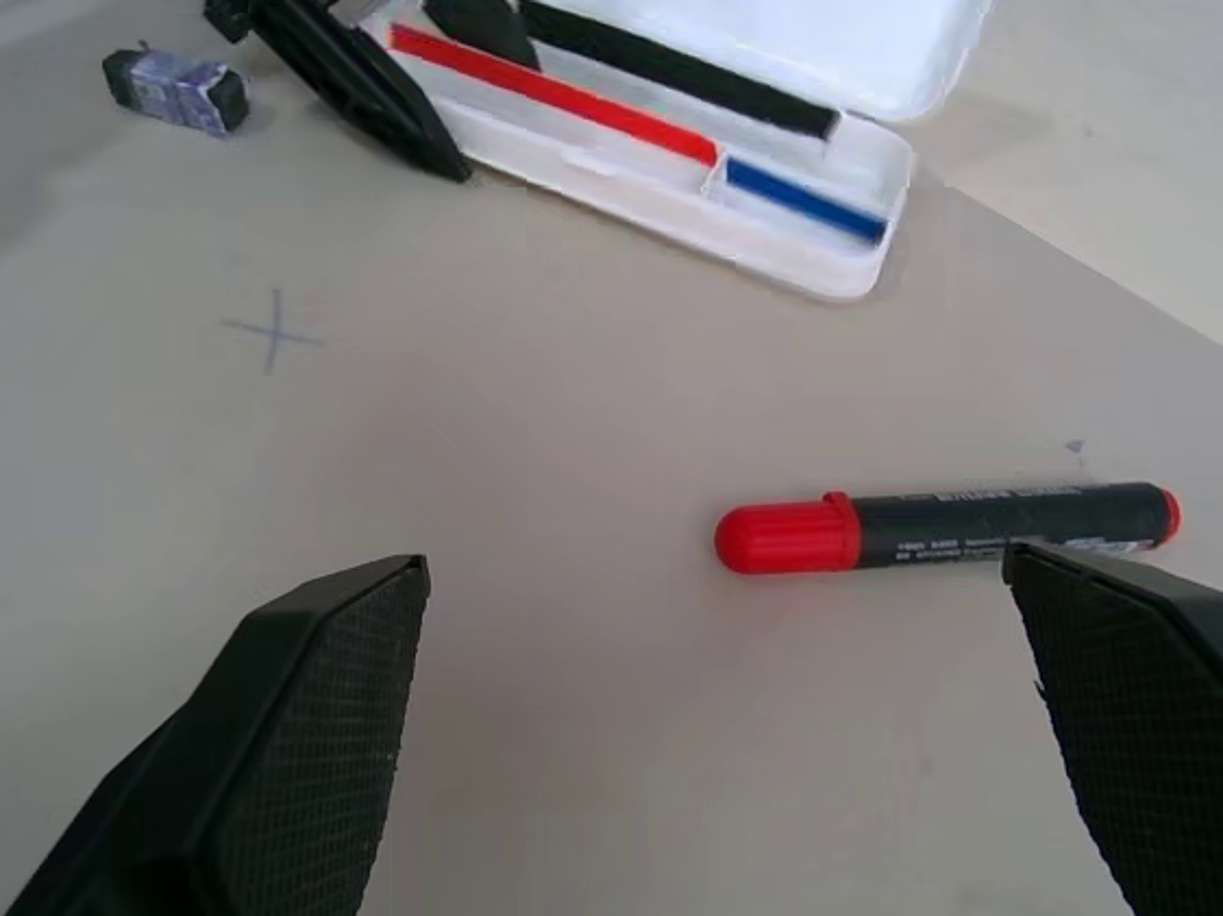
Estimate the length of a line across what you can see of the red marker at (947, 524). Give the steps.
Actual size: about 1.7 cm
Edge pixels: (945, 495), (950, 562)
Size in the image = sqrt((950 - 945)^2 + (562 - 495)^2) = 67 px
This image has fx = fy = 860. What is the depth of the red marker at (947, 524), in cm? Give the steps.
Depth = focal length * actual size / size in the image = 860 * 1.7 / 67 = 21.8 cm
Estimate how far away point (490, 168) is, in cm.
27.4
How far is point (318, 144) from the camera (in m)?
0.27
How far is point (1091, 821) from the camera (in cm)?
8.3
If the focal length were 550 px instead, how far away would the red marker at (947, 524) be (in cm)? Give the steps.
Depth = focal length * actual size / size in the image = 550 * 1.7 / 67 = 14.0 cm
